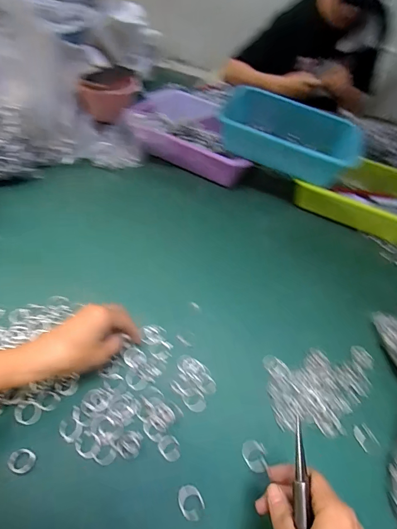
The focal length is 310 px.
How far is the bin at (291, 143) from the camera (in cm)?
62.9
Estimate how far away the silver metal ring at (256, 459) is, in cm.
33.6
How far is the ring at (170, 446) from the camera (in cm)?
33.0
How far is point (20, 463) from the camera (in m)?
0.304
